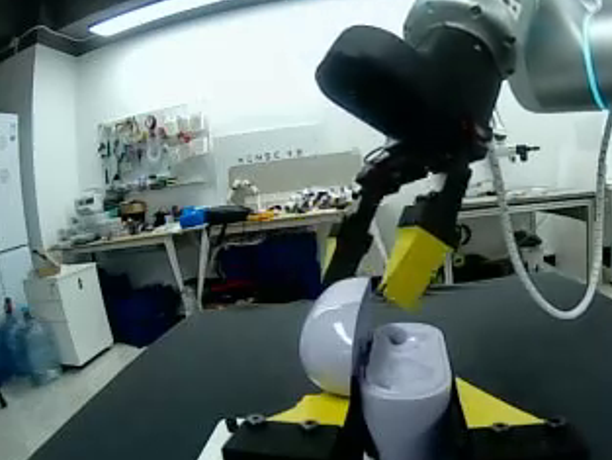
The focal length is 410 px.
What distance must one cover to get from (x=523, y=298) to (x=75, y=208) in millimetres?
3698

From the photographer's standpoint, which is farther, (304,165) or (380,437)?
(304,165)

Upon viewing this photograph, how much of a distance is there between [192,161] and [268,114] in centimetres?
73.2

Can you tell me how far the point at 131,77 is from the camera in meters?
3.353

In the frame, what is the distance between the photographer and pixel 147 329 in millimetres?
2750

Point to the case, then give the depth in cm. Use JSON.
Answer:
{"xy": [403, 404], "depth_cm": 9.5}

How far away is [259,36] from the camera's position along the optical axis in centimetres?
312.5

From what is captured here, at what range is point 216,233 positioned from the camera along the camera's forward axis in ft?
9.257

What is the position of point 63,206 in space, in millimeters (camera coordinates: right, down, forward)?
(-2240, -200, 3287)

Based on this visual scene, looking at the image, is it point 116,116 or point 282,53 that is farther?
point 116,116

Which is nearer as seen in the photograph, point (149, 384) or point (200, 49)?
point (149, 384)

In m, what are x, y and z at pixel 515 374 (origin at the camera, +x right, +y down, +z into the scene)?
(0.202, 0.148, 0.355)

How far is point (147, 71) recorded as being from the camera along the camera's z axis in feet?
10.889

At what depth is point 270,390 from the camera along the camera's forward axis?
42.0 centimetres

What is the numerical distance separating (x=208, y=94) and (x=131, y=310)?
175.9 centimetres

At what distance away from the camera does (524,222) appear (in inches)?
112.30

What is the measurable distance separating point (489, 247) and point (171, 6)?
312.7 cm

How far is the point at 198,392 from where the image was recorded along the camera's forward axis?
435 millimetres
